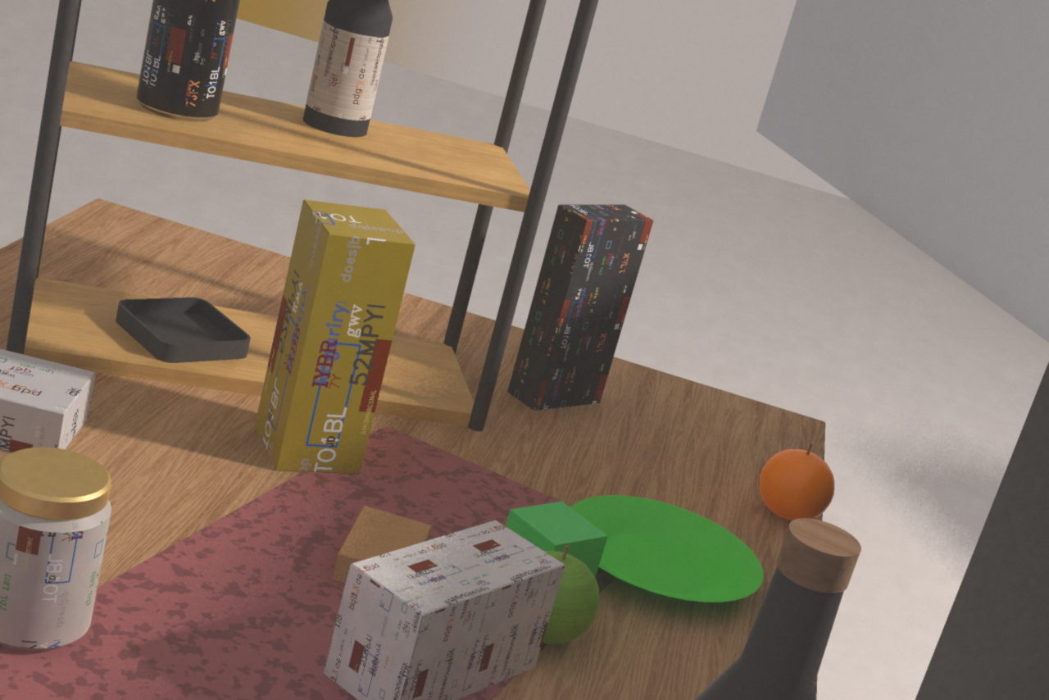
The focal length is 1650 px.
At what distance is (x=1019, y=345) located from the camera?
4385 mm

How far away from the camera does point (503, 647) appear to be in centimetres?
105.0

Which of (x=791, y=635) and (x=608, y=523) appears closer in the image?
(x=791, y=635)

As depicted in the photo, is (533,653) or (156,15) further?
(156,15)

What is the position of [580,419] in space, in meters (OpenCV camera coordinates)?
(0.052, 0.064, 1.513)

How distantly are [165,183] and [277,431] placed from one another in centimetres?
267.7

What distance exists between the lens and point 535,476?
1.373 metres

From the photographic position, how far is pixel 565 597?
43.11 inches

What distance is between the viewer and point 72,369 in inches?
49.02

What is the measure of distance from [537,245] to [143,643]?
315.3cm

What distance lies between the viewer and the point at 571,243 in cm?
145.4

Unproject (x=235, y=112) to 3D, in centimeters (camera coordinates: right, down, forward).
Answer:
(-24.1, -19.8, 137.6)

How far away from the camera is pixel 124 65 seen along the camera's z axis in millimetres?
4732

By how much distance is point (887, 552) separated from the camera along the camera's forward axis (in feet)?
9.618

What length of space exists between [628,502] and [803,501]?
164 millimetres

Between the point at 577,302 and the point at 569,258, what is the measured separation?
0.044 metres

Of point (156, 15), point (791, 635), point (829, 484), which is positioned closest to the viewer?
point (791, 635)

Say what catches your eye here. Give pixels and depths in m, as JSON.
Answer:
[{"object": "jar", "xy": [50, 545], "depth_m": 0.938}, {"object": "plate", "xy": [671, 550], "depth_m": 1.299}]
